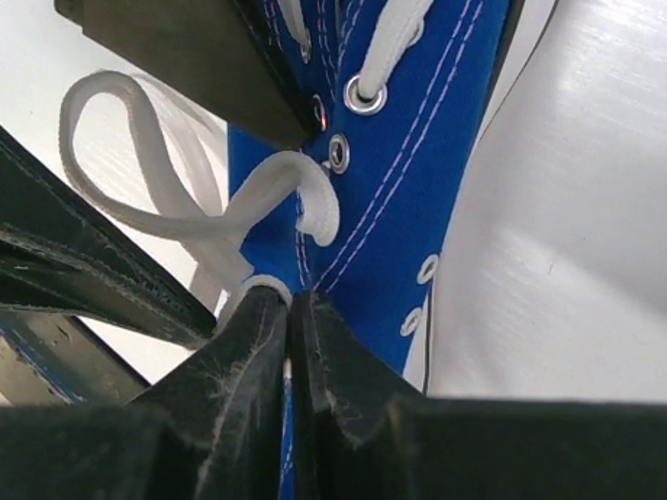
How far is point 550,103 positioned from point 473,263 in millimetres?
54

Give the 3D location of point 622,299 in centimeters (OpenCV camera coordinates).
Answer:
(7.8, 1.3, 17.4)

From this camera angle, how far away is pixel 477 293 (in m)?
0.199

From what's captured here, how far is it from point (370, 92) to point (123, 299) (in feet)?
0.225

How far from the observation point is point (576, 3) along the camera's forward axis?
0.499 feet

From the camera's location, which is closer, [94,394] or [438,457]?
[438,457]

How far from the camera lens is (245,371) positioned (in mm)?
94

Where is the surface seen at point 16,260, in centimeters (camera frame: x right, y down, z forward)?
(-6.4, 0.2, 12.3)

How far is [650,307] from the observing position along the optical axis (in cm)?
17.1

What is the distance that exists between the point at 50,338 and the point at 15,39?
0.186 m

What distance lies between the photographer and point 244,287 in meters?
0.171

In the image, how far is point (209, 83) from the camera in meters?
0.157

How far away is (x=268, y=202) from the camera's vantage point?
0.542ft

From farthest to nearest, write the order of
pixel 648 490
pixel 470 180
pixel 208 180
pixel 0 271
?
1. pixel 208 180
2. pixel 470 180
3. pixel 0 271
4. pixel 648 490

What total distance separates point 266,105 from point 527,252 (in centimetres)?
8.7

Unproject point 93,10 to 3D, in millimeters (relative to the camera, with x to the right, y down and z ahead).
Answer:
(-61, -61, 153)

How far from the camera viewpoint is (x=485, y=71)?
13.7 centimetres

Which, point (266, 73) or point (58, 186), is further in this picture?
point (266, 73)

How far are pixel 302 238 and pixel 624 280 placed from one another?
0.087m

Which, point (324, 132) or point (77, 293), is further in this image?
point (324, 132)

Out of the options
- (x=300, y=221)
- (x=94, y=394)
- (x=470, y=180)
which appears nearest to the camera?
(x=300, y=221)

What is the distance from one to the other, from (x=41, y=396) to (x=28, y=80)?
9.06 inches

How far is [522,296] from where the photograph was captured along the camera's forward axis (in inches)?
7.50
